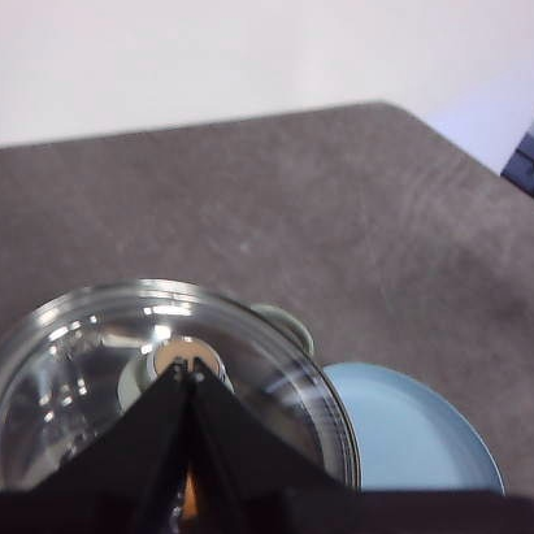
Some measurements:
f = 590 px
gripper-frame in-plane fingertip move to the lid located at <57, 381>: left: 88 mm, down: 146 mm
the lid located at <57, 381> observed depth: 399 mm
